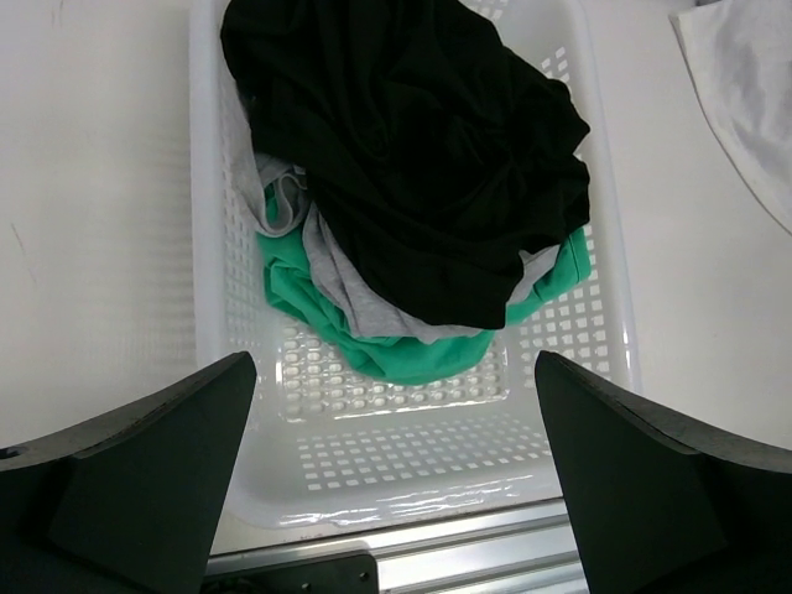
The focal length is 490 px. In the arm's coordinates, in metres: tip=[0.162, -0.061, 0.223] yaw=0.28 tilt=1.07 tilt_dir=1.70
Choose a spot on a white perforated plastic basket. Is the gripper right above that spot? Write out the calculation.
White perforated plastic basket: pixel (344, 451)
Where the gripper would land: (323, 373)
Offset right in the picture ~ 0.010 m
Offset up in the picture ~ -0.050 m
Picture right, in the arm's axes = (cos(yaw), sin(yaw)) = (cos(0.28), sin(0.28)) = (0.961, 0.276)
Picture up, in the arm's axes = (-sin(yaw), cos(yaw)) = (-0.276, 0.961)
Move = offset right * picture right + offset up * picture up = 0.010 * (0.961, 0.276) + (-0.050) * (-0.276, 0.961) = (0.023, -0.045) m
New position = tip + move = (0.162, -0.061) + (0.023, -0.045) = (0.185, -0.106) m
Distance to move = sqrt(0.023**2 + (-0.045)**2) = 0.051 m
Lined up (within 0.02 m)? 0.051 >= 0.02, so no
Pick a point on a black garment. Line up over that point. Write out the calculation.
Black garment: pixel (436, 142)
Where the gripper would land: (323, 373)
Offset right in the picture ~ 0.047 m
Offset up in the picture ~ 0.124 m
Picture right, in the arm's axes = (cos(yaw), sin(yaw)) = (cos(0.28), sin(0.28)) = (0.961, 0.276)
Picture up, in the arm's axes = (-sin(yaw), cos(yaw)) = (-0.276, 0.961)
Move = offset right * picture right + offset up * picture up = 0.047 * (0.961, 0.276) + 0.124 * (-0.276, 0.961) = (0.011, 0.132) m
New position = tip + move = (0.162, -0.061) + (0.011, 0.132) = (0.173, 0.071) m
Distance to move = sqrt(0.011**2 + 0.132**2) = 0.132 m
Lined up before moving (within 0.02 m)? 0.132 >= 0.02, so no
